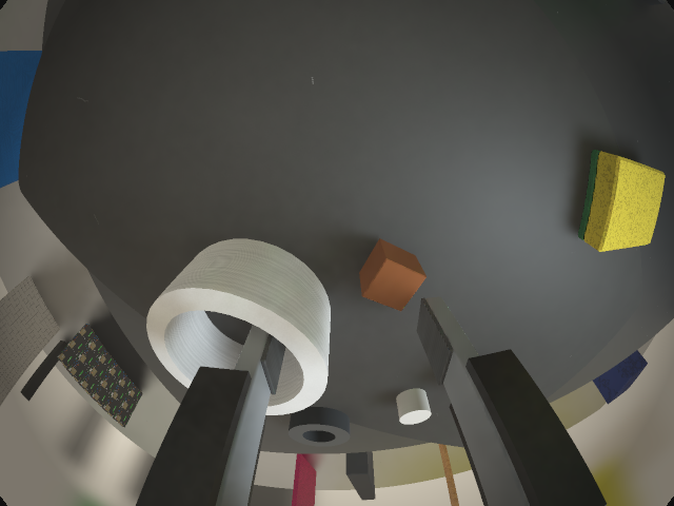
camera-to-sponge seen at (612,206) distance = 9 cm
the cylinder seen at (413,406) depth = 18 cm
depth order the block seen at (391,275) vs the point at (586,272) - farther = the point at (586,272)
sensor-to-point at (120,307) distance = 17 cm
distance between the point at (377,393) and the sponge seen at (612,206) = 23 cm
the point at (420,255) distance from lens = 14 cm
